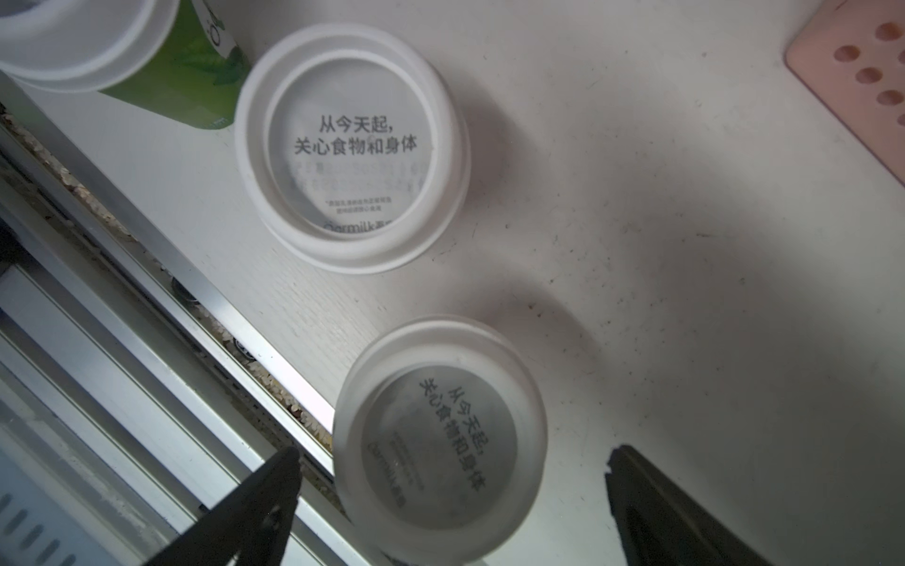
lateral correction for the yogurt jar seen at [353, 152] (cm; positive means right): -3.3
the Chobani cup seen at [158, 54] lateral side vs the fingertips: left
up-down alignment to the Chobani cup seen at [158, 54], tool frame (cm; count down as positive): -10.4
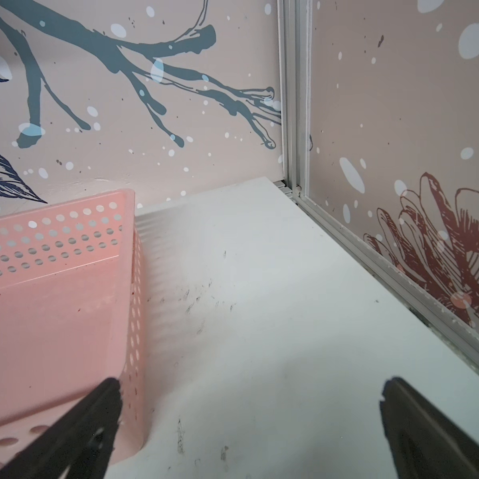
lateral correction for the basket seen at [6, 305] (cm; positive means right): -27.5
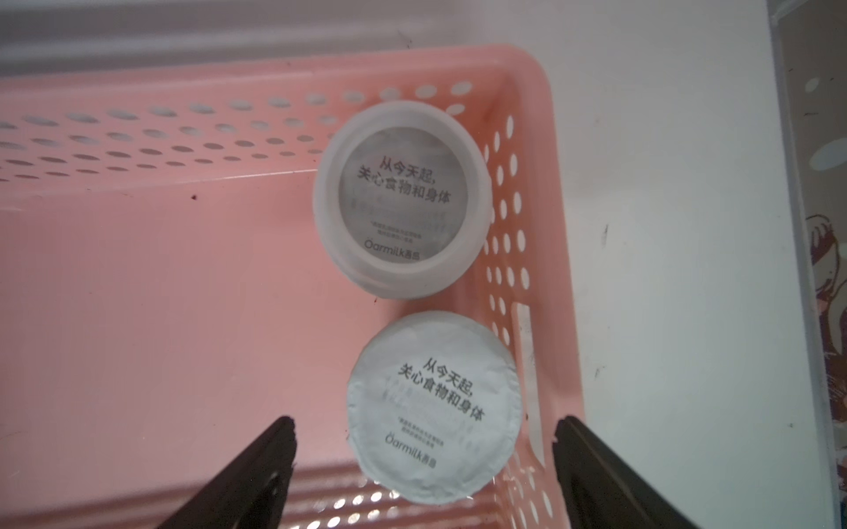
lateral correction for the lid seen at [433, 388] (cm; count right as positive): 0.3
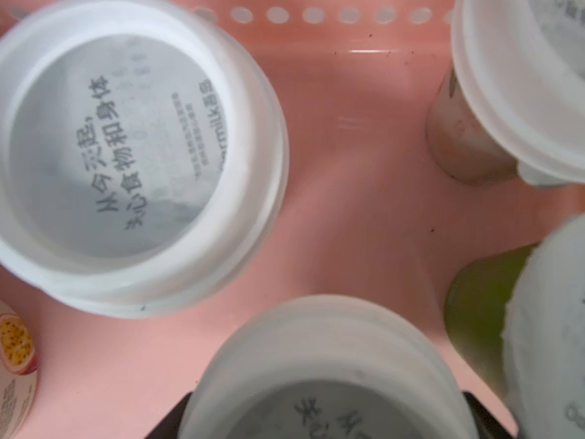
lateral correction for the yogurt jar seen at [122, 144] (cm; positive means right): -5.0
